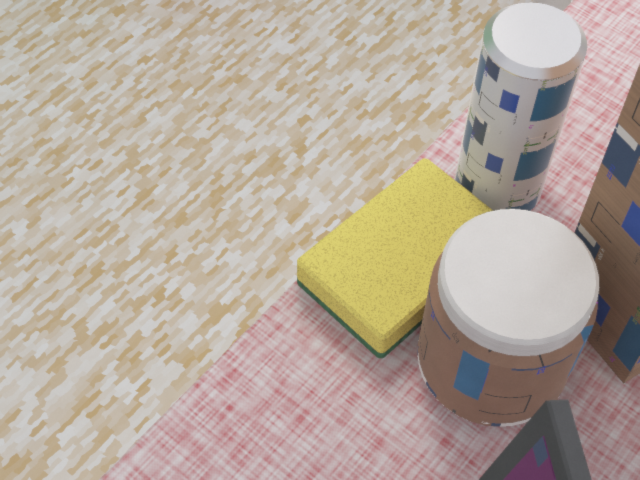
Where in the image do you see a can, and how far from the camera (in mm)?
[519, 103], 540 mm

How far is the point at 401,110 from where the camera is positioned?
1.846m

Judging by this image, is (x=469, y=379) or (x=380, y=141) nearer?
(x=469, y=379)

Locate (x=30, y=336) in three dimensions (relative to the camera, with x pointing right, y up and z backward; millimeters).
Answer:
(-439, -146, -1599)

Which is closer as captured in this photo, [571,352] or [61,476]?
[571,352]

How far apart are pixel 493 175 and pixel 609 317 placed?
0.102 m

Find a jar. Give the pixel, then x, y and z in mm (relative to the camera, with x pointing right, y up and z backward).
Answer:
[506, 316], at (87, -36, -490)

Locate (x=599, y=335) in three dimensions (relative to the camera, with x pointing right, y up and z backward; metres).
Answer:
(0.153, -0.052, -0.575)

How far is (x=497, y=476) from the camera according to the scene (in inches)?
15.16

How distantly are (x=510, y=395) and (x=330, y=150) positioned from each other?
4.254 ft

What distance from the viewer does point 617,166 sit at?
48.8 cm

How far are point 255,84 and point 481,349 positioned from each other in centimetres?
142.7

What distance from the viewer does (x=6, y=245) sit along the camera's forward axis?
1687 millimetres

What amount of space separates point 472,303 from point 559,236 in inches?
2.32

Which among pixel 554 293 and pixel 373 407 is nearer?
pixel 554 293

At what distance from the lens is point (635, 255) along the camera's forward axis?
1.669ft

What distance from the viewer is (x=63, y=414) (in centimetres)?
153.1

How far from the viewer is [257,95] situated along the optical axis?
1861 millimetres

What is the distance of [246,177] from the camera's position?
176.4cm
